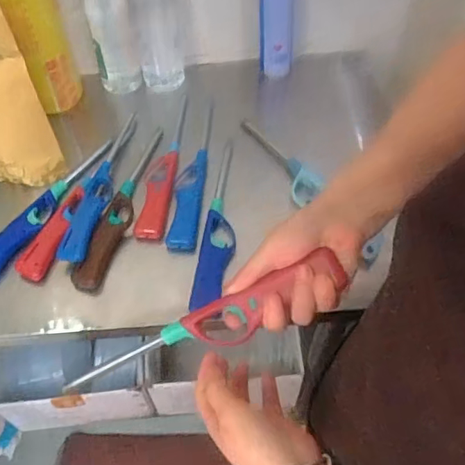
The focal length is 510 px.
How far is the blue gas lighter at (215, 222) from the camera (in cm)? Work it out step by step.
Edges: (231, 142), (195, 310)
Physical size ≈ 21.2 cm
Size in pixels = √((231 − 195)² + (310 − 142)²) = 172 px
Distance from the camera = focal length × physical size ÷ size in pixels = 510 × 21.2 ÷ 172 = 62.9 cm
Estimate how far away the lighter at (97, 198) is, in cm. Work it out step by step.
Edges: (134, 113), (69, 264)
Physical size ≈ 21.2 cm
Size in pixels = √((134 − 69)² + (264 − 113)²) = 164 px
Distance from the camera = focal length × physical size ÷ size in pixels = 510 × 21.2 ÷ 164 = 65.9 cm
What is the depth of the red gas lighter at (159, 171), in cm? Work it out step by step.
Edges: (186, 96), (150, 241)
Physical size ≈ 20.1 cm
Size in pixels = √((186 − 150)² + (241 − 96)²) = 149 px
Distance from the camera = focal length × physical size ÷ size in pixels = 510 × 20.1 ÷ 149 = 68.8 cm
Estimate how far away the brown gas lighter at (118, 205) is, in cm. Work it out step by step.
Edges: (160, 128), (79, 291)
Physical size ≈ 23.0 cm
Size in pixels = √((160 − 79)² + (291 − 128)²) = 182 px
Distance from the camera = focal length × physical size ÷ size in pixels = 510 × 23.0 ÷ 182 = 64.5 cm
